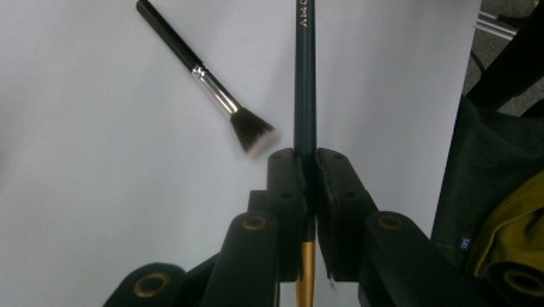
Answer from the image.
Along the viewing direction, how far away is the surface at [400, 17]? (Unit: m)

0.262 meters

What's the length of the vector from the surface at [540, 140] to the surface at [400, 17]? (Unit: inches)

7.1 inches

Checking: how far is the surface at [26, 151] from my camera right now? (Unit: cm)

19.9 centimeters

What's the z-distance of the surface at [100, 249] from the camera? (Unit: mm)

187 millimeters

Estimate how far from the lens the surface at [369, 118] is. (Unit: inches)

9.1 inches

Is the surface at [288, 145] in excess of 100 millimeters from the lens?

Yep

